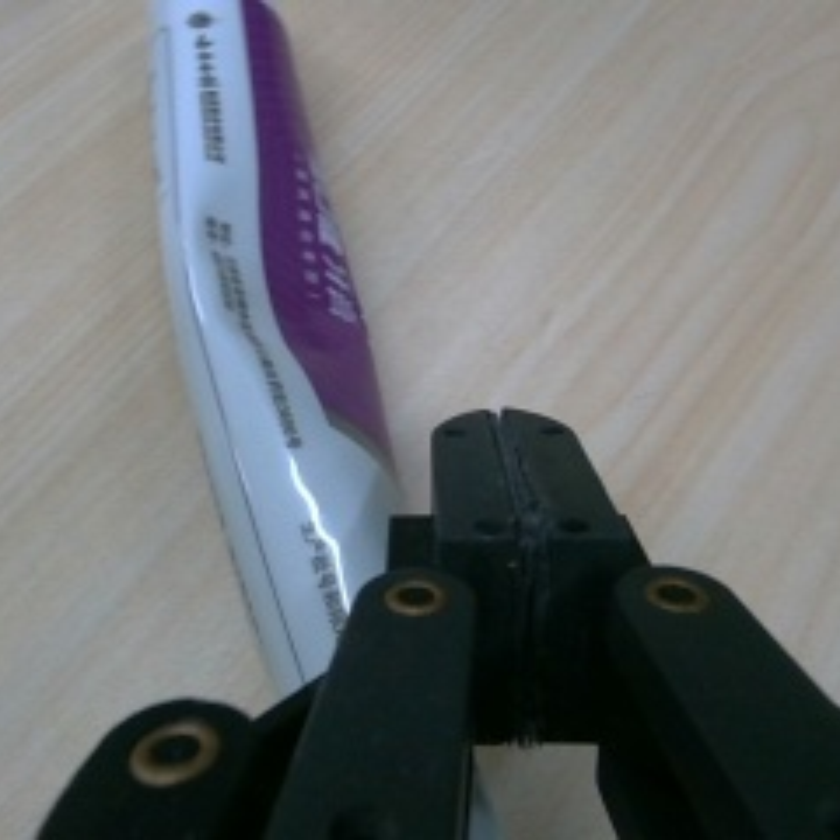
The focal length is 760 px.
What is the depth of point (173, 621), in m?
0.123
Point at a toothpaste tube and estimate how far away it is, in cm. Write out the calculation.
Location: (271, 327)
Opposite edges: (184, 355), (358, 314)
Apparent size = √((358 - 184)² + (355 - 314)²) = 179 px
Physical size ≈ 2.8 cm
Distance from the camera = focal length × physical size / apparent size = 760 × 2.8 / 179 = 11.9 cm
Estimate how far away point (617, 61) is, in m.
0.180
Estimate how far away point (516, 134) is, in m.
0.169
